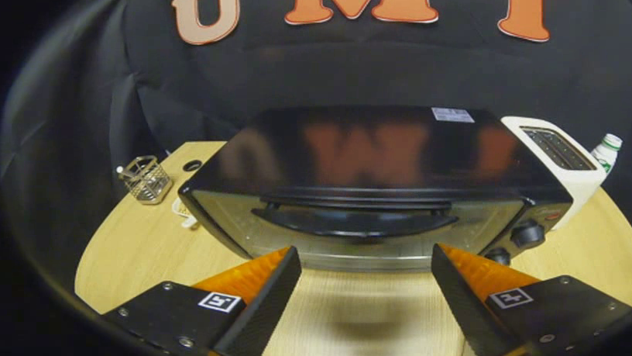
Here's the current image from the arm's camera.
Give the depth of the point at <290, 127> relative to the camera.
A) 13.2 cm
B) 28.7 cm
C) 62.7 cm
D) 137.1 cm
B) 28.7 cm
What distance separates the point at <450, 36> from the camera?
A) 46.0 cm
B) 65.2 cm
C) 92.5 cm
A) 46.0 cm
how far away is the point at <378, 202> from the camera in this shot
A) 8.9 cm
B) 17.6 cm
B) 17.6 cm
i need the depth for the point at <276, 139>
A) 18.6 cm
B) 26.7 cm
B) 26.7 cm
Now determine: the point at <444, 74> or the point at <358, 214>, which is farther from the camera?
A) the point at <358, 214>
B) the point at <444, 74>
B) the point at <444, 74>
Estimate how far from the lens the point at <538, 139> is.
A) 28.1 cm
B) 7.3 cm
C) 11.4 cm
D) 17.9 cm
A) 28.1 cm
